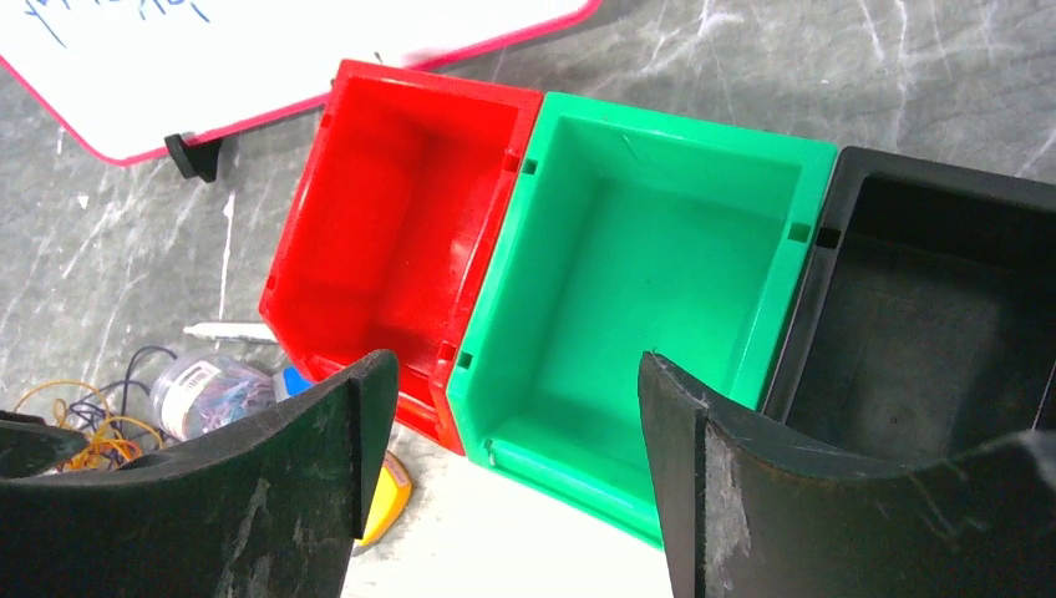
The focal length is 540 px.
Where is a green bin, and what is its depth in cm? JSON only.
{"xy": [658, 233], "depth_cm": 29.1}
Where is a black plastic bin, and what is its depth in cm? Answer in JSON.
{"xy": [918, 361], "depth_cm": 24.4}
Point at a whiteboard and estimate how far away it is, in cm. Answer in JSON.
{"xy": [145, 69], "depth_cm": 35.5}
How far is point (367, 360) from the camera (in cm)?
13.0
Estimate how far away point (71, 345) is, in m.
0.455
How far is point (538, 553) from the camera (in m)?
0.294
